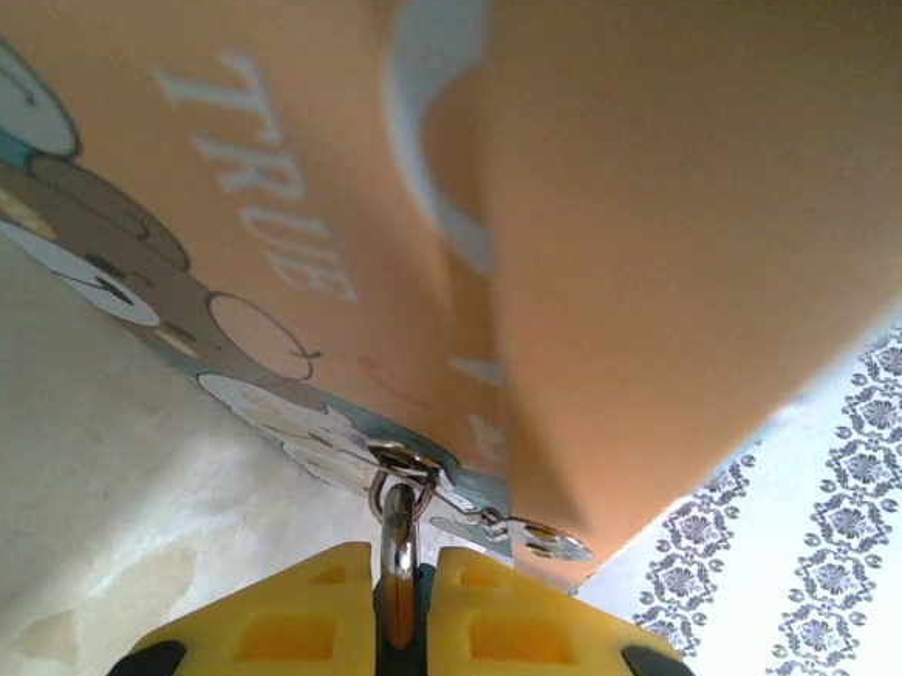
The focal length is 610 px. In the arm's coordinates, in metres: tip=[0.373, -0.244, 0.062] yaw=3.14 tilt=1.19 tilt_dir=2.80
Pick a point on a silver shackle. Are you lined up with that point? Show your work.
Silver shackle: at (399, 545)
Going straight down, the gripper lands at: (163, 480)
Offset right in the picture ~ -0.003 m
Offset up in the picture ~ 0.016 m (measured parallel to the ground, though from here the point appears below the landing spot)
Picture right, in the arm's axes = (cos(yaw), sin(yaw)) = (cos(3.14), sin(3.14)) = (-1.000, 0.002)
Picture up, in the arm's axes = (-sin(yaw), cos(yaw)) = (-0.002, -1.000)
Move = offset right * picture right + offset up * picture up = -0.003 * (-1.000, 0.002) + 0.016 * (-0.002, -1.000) = (0.003, -0.016) m
New position = tip + move = (0.373, -0.244) + (0.003, -0.016) = (0.376, -0.260) m
Distance to move = sqrt(0.003**2 + (-0.016)**2) = 0.016 m
Lined up (within 0.02 m)? 0.016 < 0.02, so yes
